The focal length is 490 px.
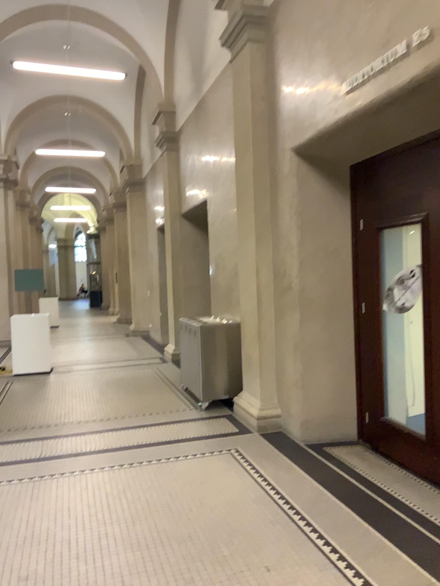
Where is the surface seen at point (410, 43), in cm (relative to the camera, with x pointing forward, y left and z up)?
(286, -112, 143)

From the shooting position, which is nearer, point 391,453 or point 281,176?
point 391,453

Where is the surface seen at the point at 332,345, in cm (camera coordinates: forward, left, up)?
(461, -107, -56)

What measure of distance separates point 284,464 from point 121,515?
4.66 feet

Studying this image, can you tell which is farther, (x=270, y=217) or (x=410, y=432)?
(x=270, y=217)

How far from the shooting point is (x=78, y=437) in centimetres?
468

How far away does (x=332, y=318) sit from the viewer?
4.60 m

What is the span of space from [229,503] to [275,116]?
3510mm

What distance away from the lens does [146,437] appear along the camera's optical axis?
473cm

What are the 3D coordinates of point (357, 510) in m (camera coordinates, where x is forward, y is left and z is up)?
(3.25, -0.92, -1.49)

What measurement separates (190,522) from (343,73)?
330 centimetres

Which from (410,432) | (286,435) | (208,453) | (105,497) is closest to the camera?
(105,497)

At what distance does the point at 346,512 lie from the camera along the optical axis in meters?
3.22

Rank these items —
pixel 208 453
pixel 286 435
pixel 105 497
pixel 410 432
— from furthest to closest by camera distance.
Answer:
pixel 286 435 → pixel 208 453 → pixel 410 432 → pixel 105 497

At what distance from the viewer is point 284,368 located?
4.64 metres

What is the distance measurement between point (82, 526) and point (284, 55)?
4.25 meters

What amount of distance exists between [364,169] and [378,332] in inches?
56.9

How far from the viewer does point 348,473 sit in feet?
12.6

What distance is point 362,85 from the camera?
3369 millimetres

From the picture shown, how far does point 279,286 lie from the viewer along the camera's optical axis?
184 inches

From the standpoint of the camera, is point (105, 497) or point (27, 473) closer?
point (105, 497)

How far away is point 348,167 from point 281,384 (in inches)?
84.3

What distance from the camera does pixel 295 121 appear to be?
4.29m
